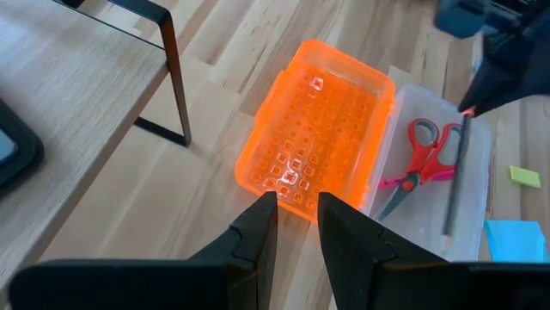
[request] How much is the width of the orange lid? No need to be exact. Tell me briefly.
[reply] The orange lid measures 0.15 m across.
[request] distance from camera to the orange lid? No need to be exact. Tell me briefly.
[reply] Looking through the camera, the orange lid is about 0.35 m away.
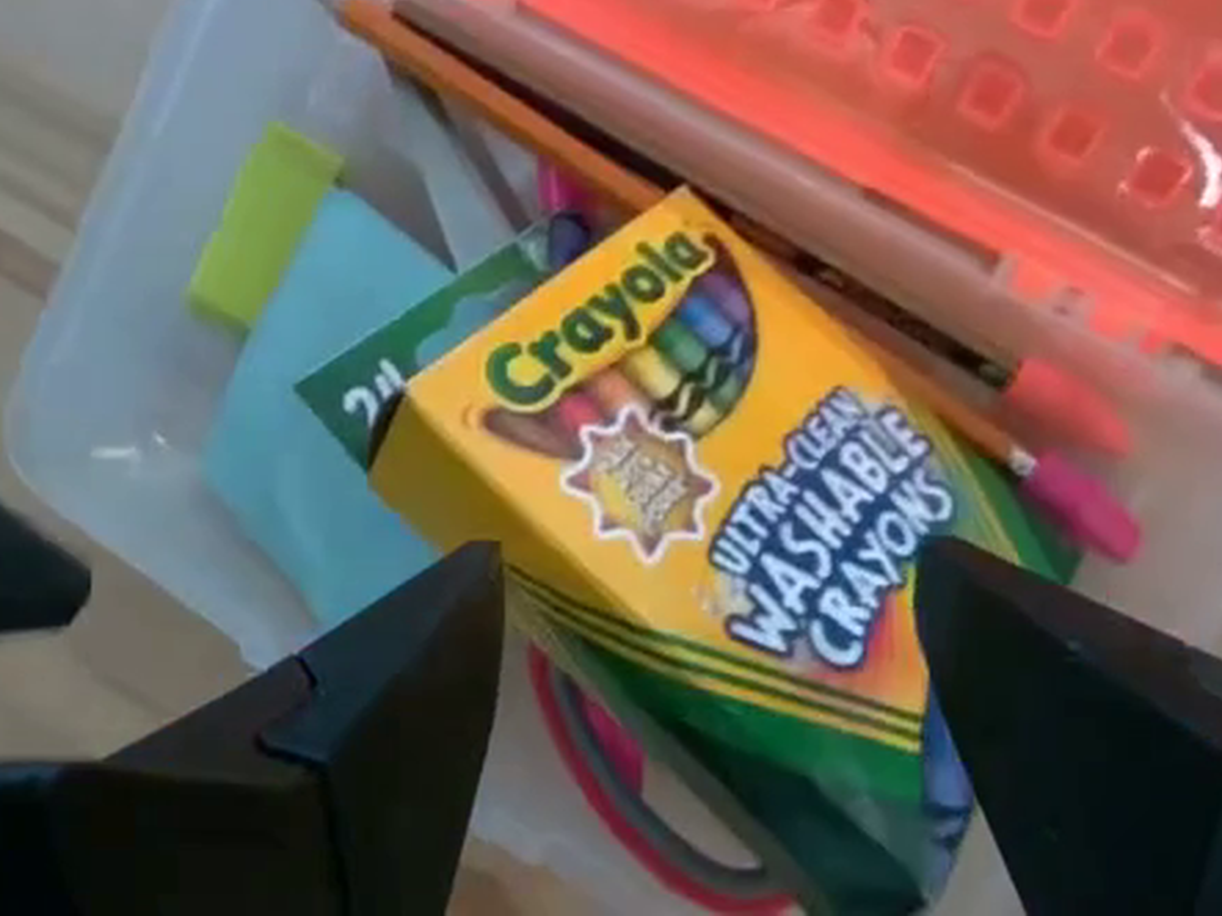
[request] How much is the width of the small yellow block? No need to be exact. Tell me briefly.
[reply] The small yellow block measures 0.02 m across.
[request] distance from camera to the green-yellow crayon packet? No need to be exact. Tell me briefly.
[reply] Looking through the camera, the green-yellow crayon packet is about 0.13 m away.
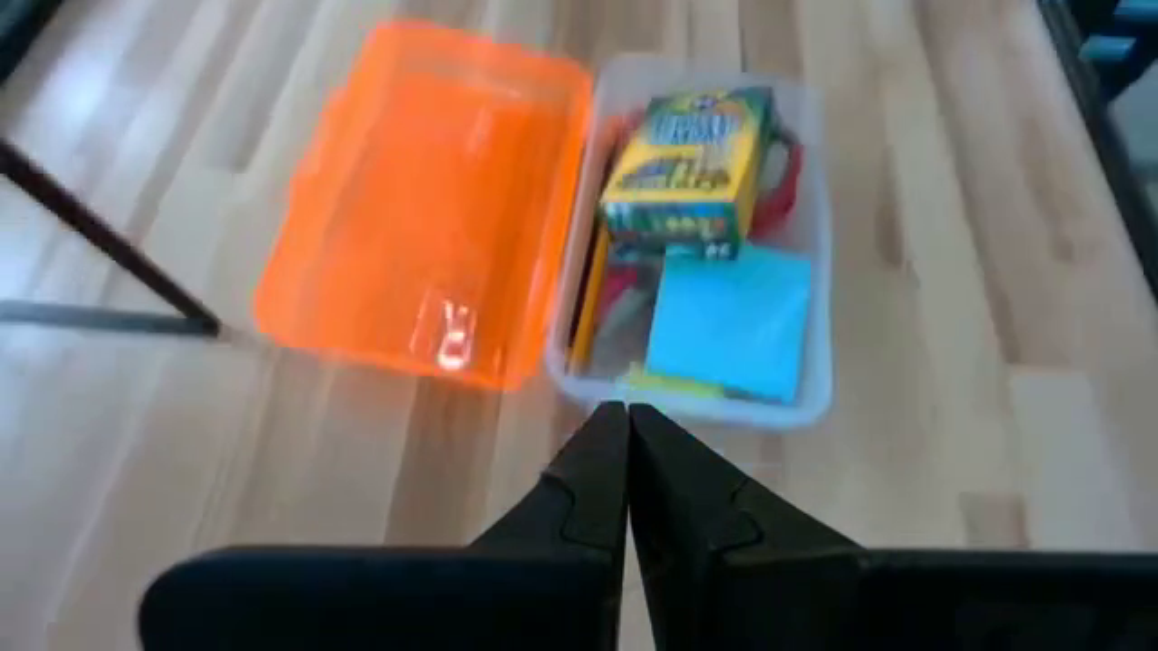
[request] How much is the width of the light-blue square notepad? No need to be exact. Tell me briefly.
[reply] The light-blue square notepad measures 0.08 m across.
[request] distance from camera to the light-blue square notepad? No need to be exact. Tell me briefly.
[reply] Looking through the camera, the light-blue square notepad is about 0.30 m away.
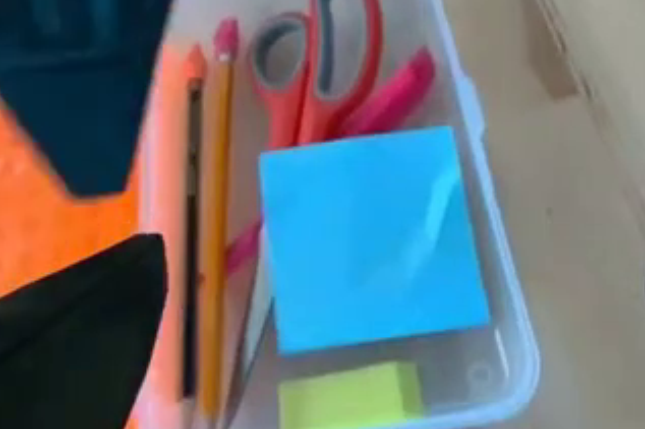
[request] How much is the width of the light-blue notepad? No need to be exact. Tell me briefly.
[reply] The light-blue notepad measures 0.08 m across.
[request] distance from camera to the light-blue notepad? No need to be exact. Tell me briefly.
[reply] Looking through the camera, the light-blue notepad is about 0.25 m away.
